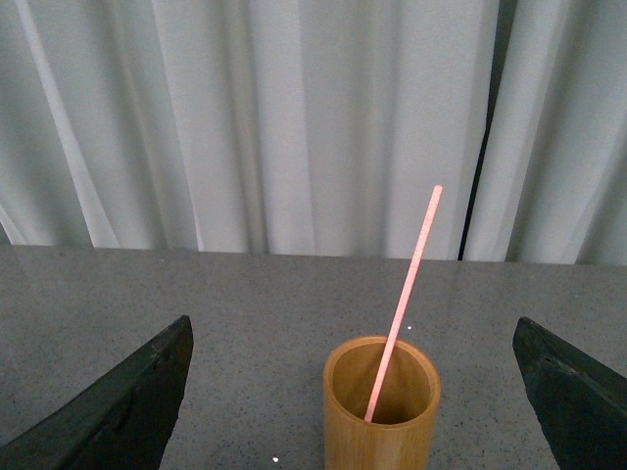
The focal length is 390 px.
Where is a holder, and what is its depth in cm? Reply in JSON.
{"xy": [381, 416], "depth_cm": 33.0}
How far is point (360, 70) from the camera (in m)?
0.52
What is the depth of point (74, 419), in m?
0.07
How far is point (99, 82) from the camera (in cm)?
54.0
